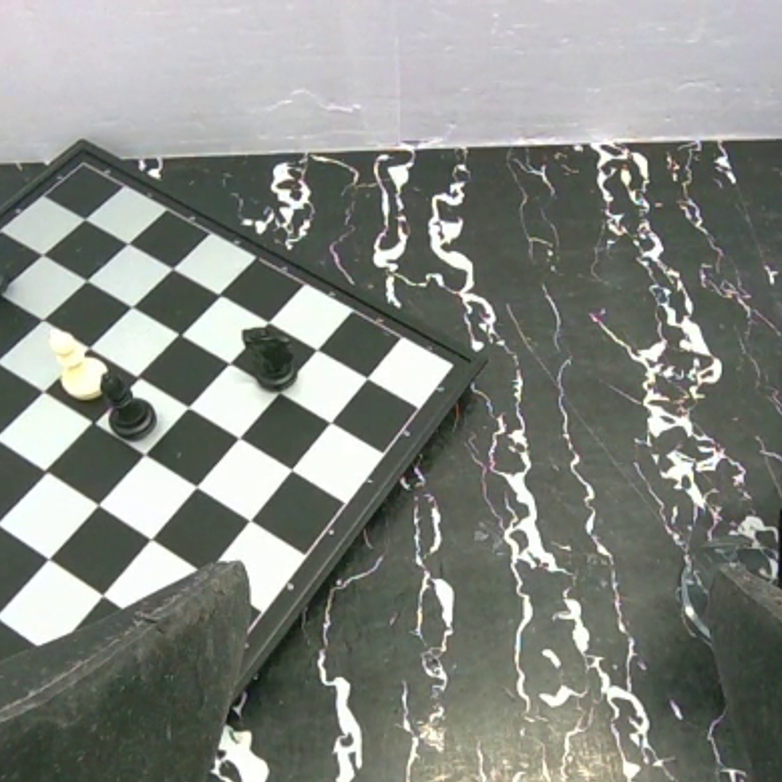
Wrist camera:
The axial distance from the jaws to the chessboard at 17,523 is 161 millimetres.
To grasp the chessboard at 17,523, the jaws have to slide left.
